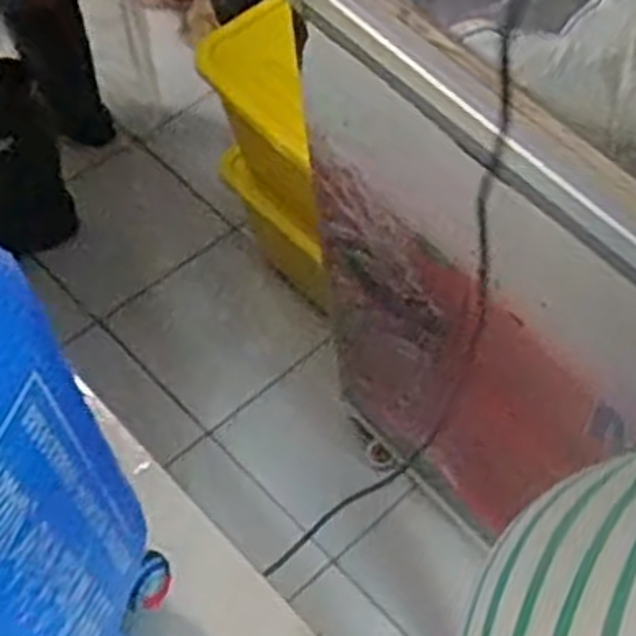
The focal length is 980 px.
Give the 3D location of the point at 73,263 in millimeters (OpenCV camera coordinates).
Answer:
(-502, -111, 2122)

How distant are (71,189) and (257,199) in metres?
0.562

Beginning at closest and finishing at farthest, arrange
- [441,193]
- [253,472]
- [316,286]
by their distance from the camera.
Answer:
1. [441,193]
2. [253,472]
3. [316,286]

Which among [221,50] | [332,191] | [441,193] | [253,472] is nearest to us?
[441,193]

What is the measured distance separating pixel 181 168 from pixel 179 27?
0.481 m

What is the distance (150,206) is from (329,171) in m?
1.072

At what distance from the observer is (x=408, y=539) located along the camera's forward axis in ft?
5.208

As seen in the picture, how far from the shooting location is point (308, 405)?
1.790 meters

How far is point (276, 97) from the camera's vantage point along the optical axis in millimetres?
1489

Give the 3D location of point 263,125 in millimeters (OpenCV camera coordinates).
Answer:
(-78, -285, 1487)

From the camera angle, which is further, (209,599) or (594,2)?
(594,2)

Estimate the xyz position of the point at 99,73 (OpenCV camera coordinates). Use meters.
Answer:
(-0.447, -0.507, 2.124)

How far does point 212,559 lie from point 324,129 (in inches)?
22.15

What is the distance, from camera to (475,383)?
118.6 centimetres

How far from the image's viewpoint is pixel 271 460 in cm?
171.7

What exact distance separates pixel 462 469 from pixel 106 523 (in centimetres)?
90.9

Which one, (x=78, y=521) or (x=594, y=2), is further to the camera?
(x=594, y=2)

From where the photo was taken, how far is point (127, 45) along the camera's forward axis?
213.3cm

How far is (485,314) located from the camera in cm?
106.1

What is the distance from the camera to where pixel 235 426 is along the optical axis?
1.738 m

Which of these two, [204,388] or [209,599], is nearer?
[209,599]

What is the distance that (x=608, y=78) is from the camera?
0.909 meters

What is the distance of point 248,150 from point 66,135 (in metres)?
0.547
